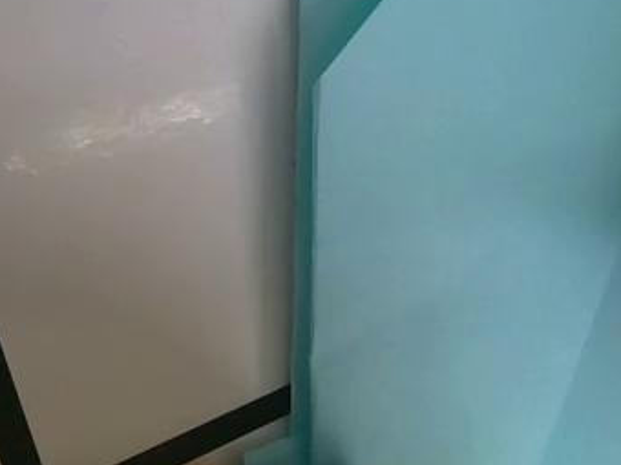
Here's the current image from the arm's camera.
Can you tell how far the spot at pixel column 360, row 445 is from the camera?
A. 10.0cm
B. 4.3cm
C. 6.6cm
A. 10.0cm
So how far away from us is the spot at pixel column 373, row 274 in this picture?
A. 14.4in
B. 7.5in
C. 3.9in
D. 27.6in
C. 3.9in
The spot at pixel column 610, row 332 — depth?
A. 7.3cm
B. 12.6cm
B. 12.6cm
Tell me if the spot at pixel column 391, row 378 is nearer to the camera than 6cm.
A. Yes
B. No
B. No
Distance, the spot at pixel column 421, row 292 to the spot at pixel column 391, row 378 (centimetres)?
1.3cm
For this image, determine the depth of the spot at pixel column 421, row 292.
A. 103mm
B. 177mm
A. 103mm
